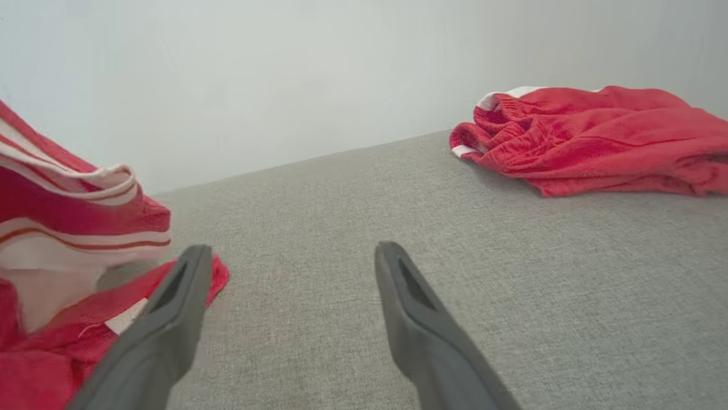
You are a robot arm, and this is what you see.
Input: Point x=554, y=264 or point x=597, y=400, which one's closer?
Output: point x=597, y=400
Input: Point x=710, y=274 or point x=703, y=181, which one's closer?
Output: point x=710, y=274
Input: Point x=573, y=135 or point x=223, y=59, which one's closer?
Output: point x=573, y=135
Input: Point x=278, y=254 from point x=554, y=264, distance? In inches, please.
Output: about 6.7 inches
